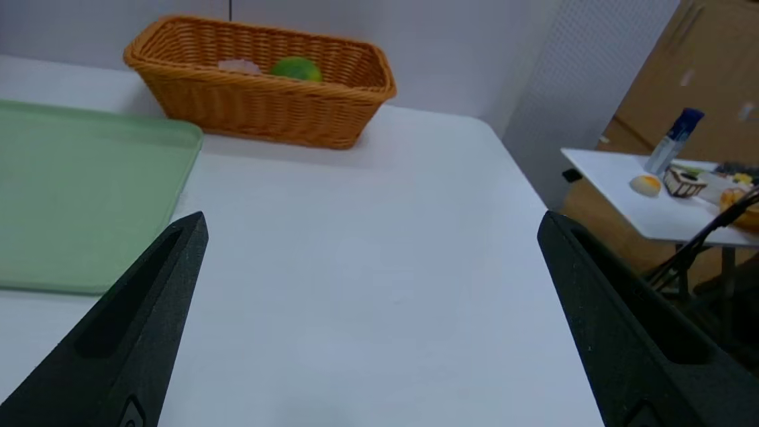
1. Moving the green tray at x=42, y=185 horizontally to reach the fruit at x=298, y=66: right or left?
right
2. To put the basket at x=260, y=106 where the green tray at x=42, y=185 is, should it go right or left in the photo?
left
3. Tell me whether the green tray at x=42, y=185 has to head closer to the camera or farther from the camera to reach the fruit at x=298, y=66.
farther
